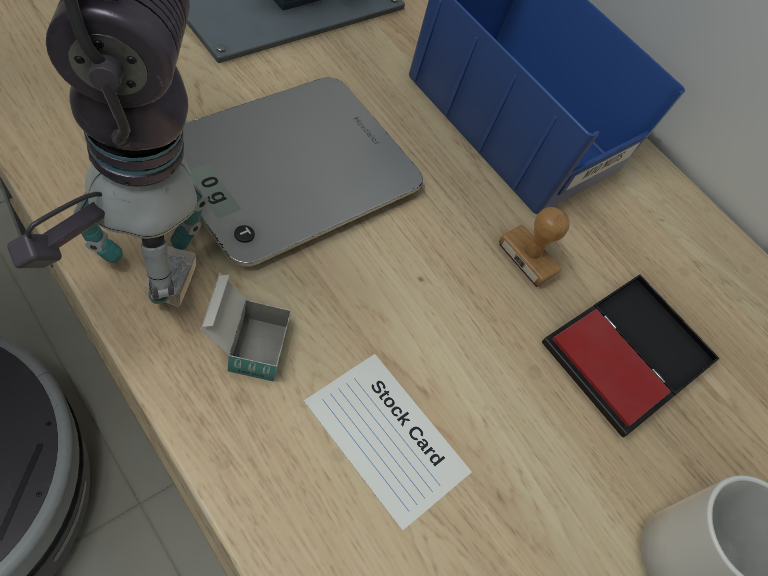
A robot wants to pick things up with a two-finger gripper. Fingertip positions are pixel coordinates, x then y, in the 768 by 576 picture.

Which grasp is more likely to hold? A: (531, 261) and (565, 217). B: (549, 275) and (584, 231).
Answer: A

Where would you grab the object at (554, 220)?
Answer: [[517, 213], [572, 255]]

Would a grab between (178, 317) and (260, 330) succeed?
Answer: Yes

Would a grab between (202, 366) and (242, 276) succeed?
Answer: Yes

